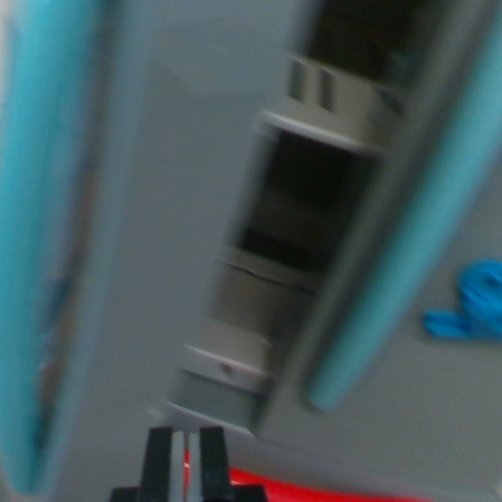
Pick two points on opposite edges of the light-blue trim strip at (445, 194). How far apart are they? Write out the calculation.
Actual size ≈ 2.2 cm
Opposite edges: (419, 181), (469, 206)
Size in the image = √((469 − 419)² + (206 − 181)²) = 56 px
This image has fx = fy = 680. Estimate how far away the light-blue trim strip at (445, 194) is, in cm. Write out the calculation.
Depth = focal length × actual size / size in the image = 680 × 2.2 / 56 = 26.7 cm
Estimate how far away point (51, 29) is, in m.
0.17
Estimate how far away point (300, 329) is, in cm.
36.8
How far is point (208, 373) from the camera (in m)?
0.43
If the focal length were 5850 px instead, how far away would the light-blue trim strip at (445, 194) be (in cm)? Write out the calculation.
Depth = focal length × actual size / size in the image = 5850 × 2.2 / 56 = 229.8 cm
